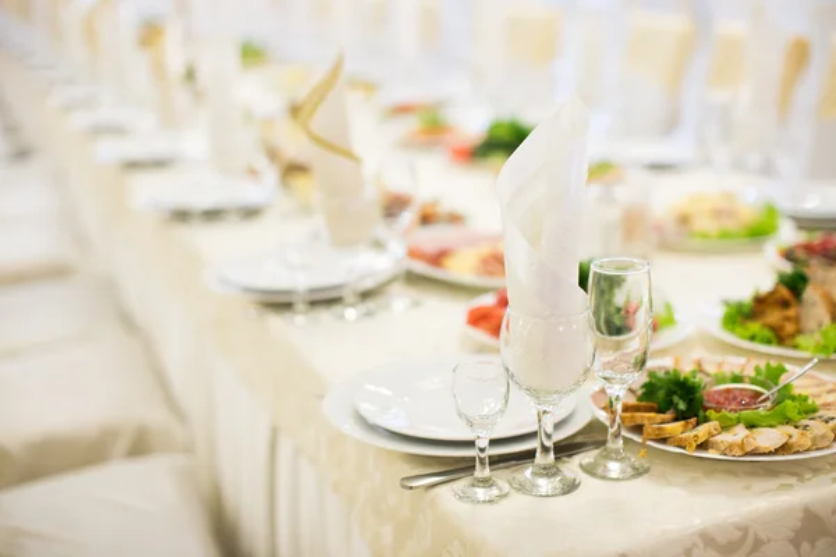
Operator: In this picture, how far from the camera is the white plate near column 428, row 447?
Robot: 56.1 in
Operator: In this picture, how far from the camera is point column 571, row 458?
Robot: 56.2 in
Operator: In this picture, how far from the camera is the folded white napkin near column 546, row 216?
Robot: 53.7 in
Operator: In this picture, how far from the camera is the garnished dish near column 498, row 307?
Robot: 68.6 in
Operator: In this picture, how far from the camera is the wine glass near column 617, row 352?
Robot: 54.1 in
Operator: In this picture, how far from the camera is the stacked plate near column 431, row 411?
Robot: 58.5 in
